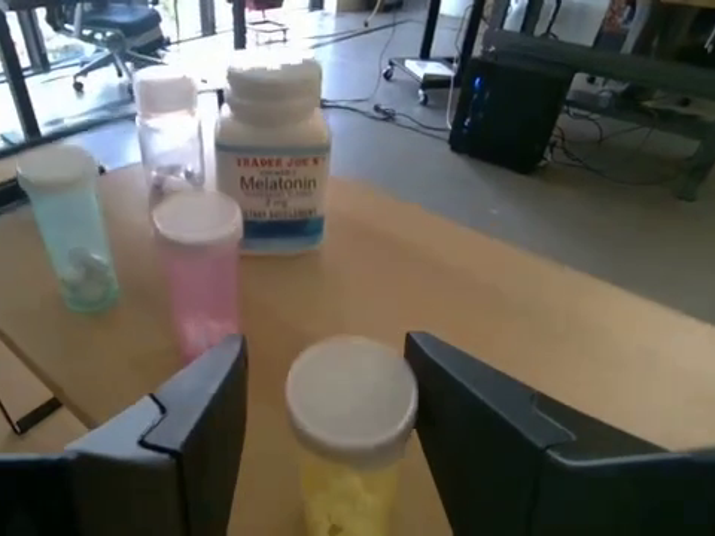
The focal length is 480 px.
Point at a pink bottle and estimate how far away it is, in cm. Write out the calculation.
Position in the image: (197, 216)
Edges: (167, 280), (237, 268)
Span in pixels = √((237 - 167)² + (280 - 268)²) = 71 px
Physical span ≈ 2.1 cm
Depth = focal length × physical span / span in pixels = 480 × 2.1 / 71 = 14.2 cm
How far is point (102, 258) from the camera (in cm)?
18.9
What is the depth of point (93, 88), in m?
3.035
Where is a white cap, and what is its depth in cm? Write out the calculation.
Position in the image: (349, 384)
Edges: (288, 378), (413, 420)
Span in pixels = √((413 - 288)² + (420 - 378)²) = 132 px
Physical span ≈ 2.3 cm
Depth = focal length × physical span / span in pixels = 480 × 2.3 / 132 = 8.4 cm
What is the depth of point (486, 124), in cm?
243.8
